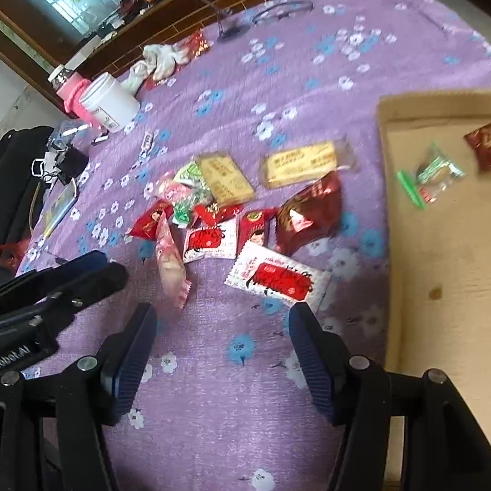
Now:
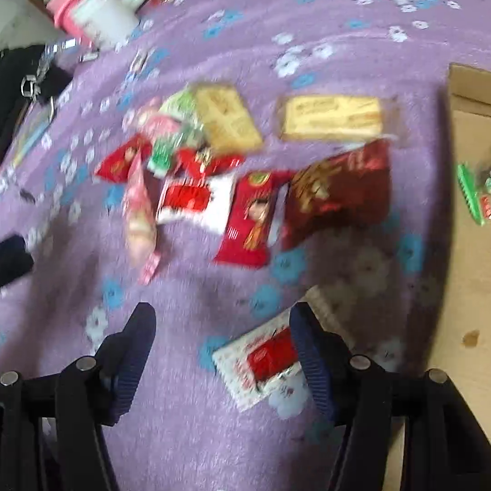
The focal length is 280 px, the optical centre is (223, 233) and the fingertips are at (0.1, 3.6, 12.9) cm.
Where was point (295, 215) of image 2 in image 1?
[283, 236]
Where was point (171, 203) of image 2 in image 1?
[194, 245]
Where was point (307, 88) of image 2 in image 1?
[281, 146]
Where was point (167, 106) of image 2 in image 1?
[179, 176]
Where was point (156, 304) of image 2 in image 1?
[190, 322]
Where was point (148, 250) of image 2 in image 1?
[180, 281]
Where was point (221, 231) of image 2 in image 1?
[233, 259]
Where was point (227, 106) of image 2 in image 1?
[225, 170]
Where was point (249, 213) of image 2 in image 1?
[251, 242]
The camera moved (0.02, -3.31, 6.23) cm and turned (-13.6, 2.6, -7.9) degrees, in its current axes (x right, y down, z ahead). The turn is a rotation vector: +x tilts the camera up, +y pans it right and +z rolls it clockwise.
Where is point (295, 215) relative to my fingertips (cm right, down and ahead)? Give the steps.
Match in image 1: (283, 236)
Lens distortion: small
Without the rotation = (283, 236) rotated by (13.6, -2.6, 7.9) degrees = (275, 176)
Shift in y = 176 - 215 = -39 px
Pixels from centre = 176 - 233 = -57 px
Depth = (focal length * move down - pixels from centre * move ahead) / shift = (280 * (-3.31) - (-57) * 6.23) / (-39) = (-926.8 - (-355.11)) / (-39) = -571.69 / (-39) = 14.7 cm
Right of the camera = (x - centre x) * depth / focal length = (295 - 223) * 14.7 / 280 = 3.8 cm
Down from the camera = (y - centre y) * depth / focal length = (215 - 233) * 14.7 / 280 = -0.9 cm
From the fingertips = (right, down, depth) - fingertips = (3.8, -0.9, 14.7) - (0.1, 3.6, 12.9) = (3.7, -4.5, 1.8) cm
Between the fingers? no
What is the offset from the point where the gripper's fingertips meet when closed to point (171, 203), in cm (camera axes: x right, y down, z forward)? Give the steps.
Match in image 1: (194, 245)
Lens distortion: small
Without the rotation = (194, 245) rotated by (13.6, -2.6, 7.9) degrees = (184, 173)
Shift in y = 173 - 203 = -30 px
Pixels from centre = 173 - 233 = -60 px
Depth = (focal length * move down - pixels from centre * move ahead) / shift = (280 * (-3.31) - (-60) * 6.23) / (-30) = (-926.8 - (-373.8)) / (-30) = -553 / (-30) = 18.4 cm
Right of the camera = (x - centre x) * depth / focal length = (171 - 223) * 18.4 / 280 = -3.4 cm
Down from the camera = (y - centre y) * depth / focal length = (203 - 233) * 18.4 / 280 = -2.0 cm
From the fingertips = (right, down, depth) - fingertips = (-3.4, -2.0, 18.4) - (0.1, 3.6, 12.9) = (-3.5, -5.6, 5.5) cm
Between the fingers? no
